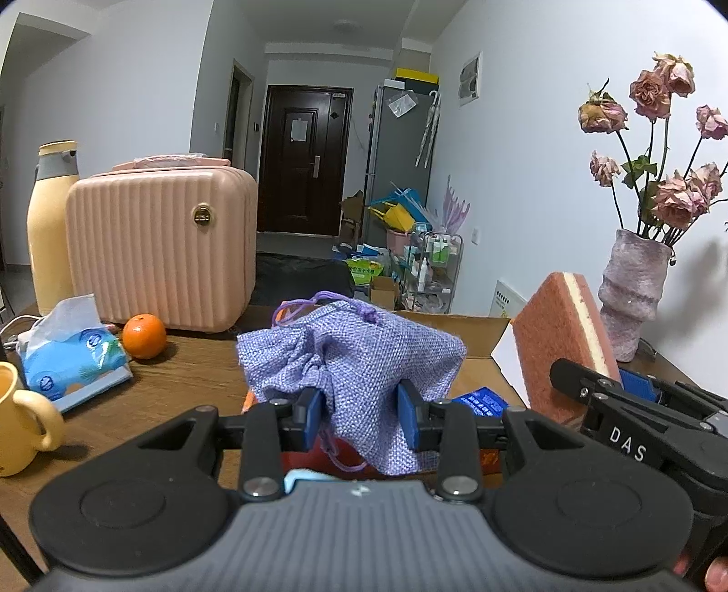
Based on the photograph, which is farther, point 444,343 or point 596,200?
point 596,200

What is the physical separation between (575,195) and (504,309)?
0.624 meters

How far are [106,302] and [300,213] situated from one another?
450.8 cm

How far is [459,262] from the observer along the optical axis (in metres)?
2.074

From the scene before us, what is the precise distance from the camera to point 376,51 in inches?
141.37

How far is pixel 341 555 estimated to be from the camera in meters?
0.042

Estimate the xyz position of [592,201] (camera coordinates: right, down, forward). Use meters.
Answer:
(0.742, -0.331, 0.875)

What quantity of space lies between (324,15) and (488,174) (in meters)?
2.783

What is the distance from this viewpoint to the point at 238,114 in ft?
11.292

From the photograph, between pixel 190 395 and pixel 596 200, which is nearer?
pixel 190 395

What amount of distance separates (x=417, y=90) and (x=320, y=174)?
2.178 metres

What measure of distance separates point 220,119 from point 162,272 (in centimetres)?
311.3

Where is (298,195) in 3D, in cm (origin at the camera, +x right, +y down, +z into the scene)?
(-89.5, -153.3, 460.1)

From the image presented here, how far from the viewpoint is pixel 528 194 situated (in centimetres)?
128.2

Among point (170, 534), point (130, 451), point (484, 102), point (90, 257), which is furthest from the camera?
point (484, 102)

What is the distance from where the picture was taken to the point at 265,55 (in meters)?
3.597

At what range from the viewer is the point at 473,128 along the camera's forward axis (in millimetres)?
1884

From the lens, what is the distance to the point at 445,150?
2453 millimetres

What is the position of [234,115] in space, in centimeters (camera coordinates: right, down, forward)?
(-149.6, -221.3, 335.9)

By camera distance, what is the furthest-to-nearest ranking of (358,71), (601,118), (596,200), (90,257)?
(358,71), (596,200), (90,257), (601,118)

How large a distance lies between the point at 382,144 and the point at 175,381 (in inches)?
111.97

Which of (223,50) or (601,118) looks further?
(223,50)

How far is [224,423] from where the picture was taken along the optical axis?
3.74 inches
